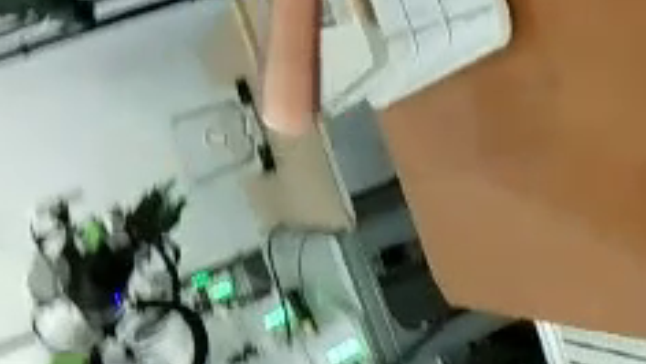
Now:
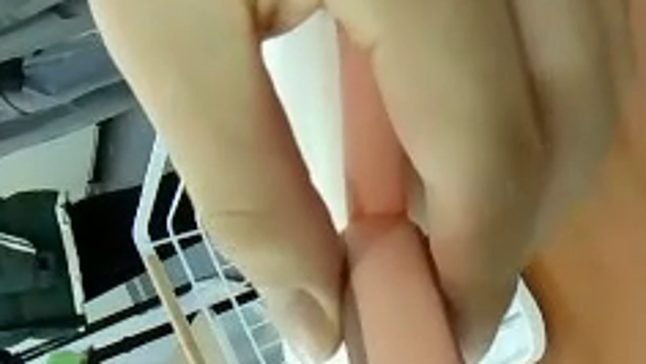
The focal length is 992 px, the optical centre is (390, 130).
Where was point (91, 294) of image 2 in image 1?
out of view
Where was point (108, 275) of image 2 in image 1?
out of view
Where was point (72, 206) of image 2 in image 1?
out of view
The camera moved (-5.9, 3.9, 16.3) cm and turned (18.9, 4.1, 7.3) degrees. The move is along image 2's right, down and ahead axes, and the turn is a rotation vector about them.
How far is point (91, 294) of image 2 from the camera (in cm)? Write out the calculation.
In image 1: out of view, so can't triangulate
Depth ≈ 252.5 cm
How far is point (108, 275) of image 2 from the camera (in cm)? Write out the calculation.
In image 1: out of view, so can't triangulate
Depth ≈ 252.5 cm
